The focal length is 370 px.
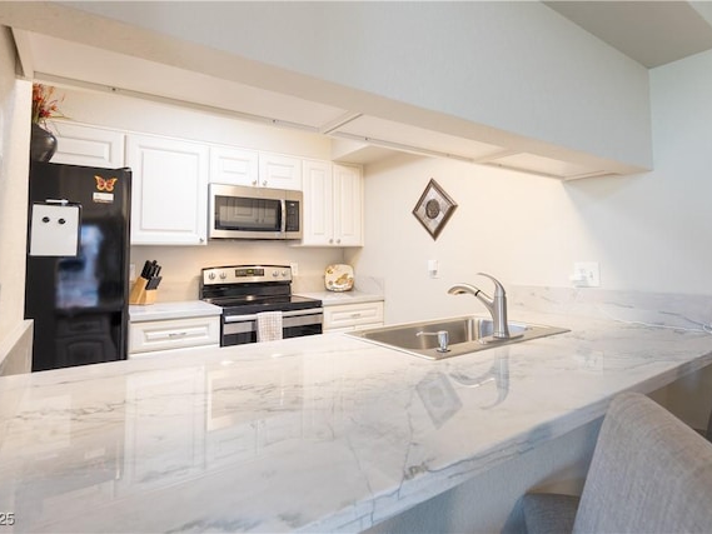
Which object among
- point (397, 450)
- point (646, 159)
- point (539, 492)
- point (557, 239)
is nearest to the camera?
point (397, 450)

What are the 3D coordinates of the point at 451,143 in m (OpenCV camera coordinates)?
(0.39, -0.51, 1.55)

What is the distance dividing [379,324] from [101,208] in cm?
216

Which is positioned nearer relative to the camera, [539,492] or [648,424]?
[648,424]

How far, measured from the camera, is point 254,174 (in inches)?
115

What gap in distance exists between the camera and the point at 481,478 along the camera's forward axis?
0.95 meters

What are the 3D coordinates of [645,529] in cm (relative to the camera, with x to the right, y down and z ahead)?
(40, 37, 53)

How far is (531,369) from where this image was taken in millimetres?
1037

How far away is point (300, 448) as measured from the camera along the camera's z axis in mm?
576

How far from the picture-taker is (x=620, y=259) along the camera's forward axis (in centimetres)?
188

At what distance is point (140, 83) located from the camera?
943 mm

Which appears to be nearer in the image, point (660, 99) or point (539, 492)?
point (539, 492)

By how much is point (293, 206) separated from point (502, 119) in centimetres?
210

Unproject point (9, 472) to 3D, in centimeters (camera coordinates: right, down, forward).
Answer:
(-47, 28, 49)

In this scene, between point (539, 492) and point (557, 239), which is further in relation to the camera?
point (557, 239)

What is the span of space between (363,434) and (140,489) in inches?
13.0

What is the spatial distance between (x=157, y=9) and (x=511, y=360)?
3.96 ft

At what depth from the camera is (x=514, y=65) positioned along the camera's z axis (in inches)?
49.6

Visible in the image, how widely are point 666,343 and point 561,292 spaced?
69cm

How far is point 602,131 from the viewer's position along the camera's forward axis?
61.3 inches

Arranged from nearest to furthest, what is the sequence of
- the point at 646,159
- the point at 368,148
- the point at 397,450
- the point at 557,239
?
the point at 397,450
the point at 646,159
the point at 557,239
the point at 368,148

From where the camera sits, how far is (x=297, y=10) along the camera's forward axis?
2.71 ft

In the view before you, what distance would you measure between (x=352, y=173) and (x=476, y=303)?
5.55 ft
